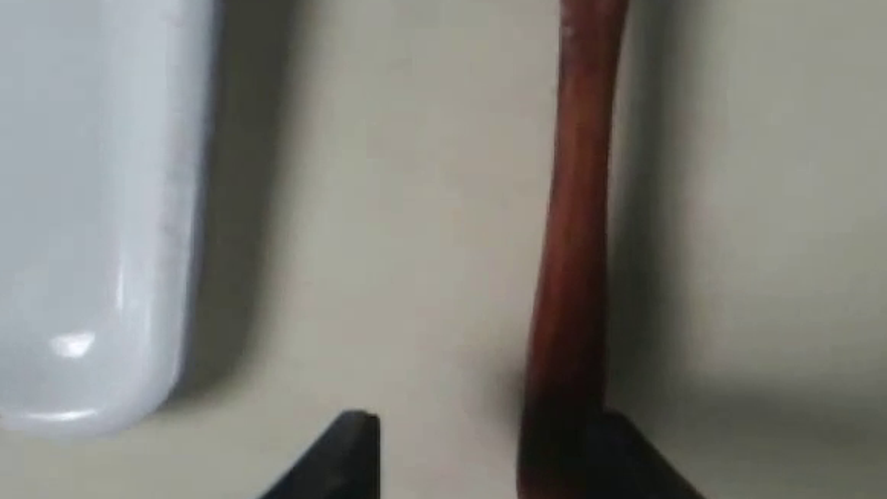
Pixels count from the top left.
The arm's lateral step to align the jaws with the white tray at (107, 159) is 6cm to the left.
The sideways and vertical offset from the gripper's axis to the spoon at (573, 235) is 1cm to the right and 4cm up.
In the eye-in-hand camera, the up/down gap between the gripper's aim and the white tray at (107, 159) is 4cm up.
